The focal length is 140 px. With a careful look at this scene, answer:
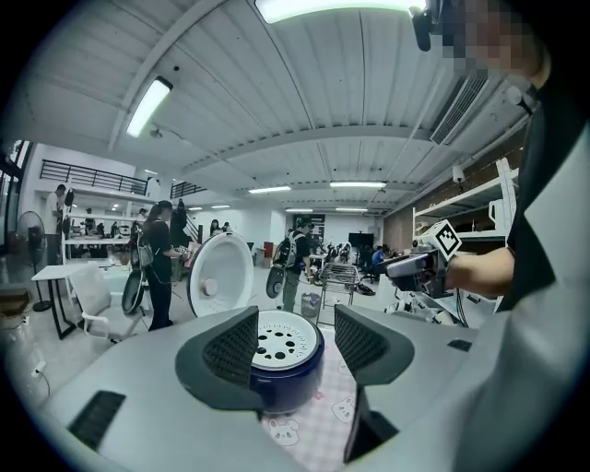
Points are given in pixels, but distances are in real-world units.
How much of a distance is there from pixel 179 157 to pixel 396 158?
15.224 feet

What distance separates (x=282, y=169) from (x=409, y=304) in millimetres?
3837

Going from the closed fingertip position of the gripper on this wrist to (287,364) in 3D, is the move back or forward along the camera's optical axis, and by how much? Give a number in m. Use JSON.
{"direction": "forward", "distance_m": 0.129}

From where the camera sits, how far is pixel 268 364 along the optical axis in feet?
0.773

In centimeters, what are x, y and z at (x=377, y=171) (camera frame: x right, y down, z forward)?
(199.2, -161.2, 284.6)

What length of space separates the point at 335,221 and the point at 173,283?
4.951 m

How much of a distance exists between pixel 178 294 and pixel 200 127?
3034mm

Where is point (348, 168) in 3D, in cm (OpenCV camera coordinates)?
(126.0, -166.0, 292.3)

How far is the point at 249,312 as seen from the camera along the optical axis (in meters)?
0.088

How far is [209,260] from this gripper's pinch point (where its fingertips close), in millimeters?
294

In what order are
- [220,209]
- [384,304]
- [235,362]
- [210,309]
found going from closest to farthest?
1. [235,362]
2. [210,309]
3. [384,304]
4. [220,209]

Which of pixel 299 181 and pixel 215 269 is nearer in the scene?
pixel 215 269

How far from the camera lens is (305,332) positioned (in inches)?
14.38

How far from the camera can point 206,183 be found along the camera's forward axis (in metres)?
3.653

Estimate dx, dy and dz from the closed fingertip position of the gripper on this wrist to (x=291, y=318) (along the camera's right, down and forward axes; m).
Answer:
(-0.015, 0.211, 0.319)

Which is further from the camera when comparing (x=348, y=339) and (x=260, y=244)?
(x=260, y=244)

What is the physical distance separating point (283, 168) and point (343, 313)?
11.723 feet

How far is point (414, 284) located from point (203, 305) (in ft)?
1.585

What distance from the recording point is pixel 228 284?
382mm

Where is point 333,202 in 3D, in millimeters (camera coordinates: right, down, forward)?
(1344, -1267, 4575)

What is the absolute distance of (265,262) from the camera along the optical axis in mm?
4652

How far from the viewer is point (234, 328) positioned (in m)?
0.069

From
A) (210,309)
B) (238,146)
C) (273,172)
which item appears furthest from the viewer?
(273,172)

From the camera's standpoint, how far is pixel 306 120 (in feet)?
5.387

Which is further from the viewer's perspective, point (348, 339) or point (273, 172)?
point (273, 172)

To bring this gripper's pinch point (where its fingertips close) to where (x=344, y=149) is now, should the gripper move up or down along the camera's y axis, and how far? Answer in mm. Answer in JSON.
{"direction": "up", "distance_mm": 1725}

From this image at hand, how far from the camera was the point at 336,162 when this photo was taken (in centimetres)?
274.8
